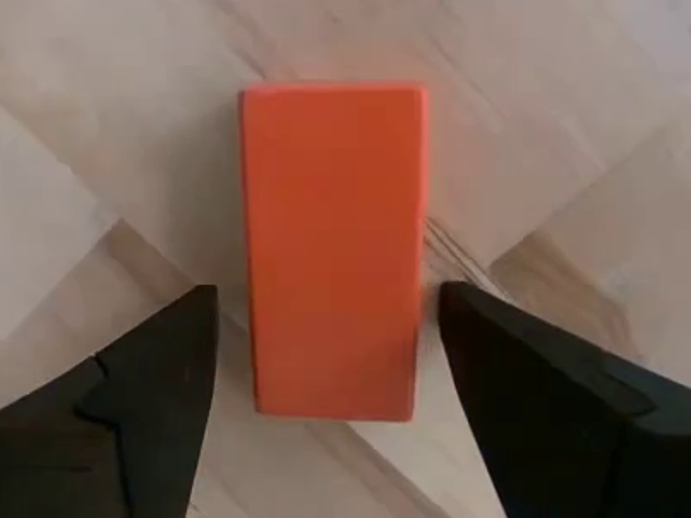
Compared to 50mm, is the red-orange bar wider?
no
